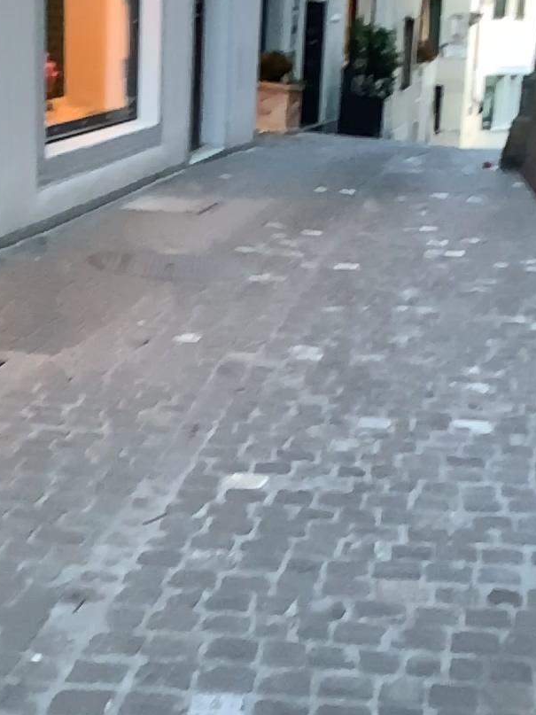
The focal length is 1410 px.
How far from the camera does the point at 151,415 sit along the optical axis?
398cm

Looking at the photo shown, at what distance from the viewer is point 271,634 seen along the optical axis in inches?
106

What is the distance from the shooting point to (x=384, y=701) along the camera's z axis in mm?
2433

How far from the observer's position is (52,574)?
2931 millimetres

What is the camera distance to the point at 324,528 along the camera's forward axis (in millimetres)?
3188

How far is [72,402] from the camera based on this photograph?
409cm
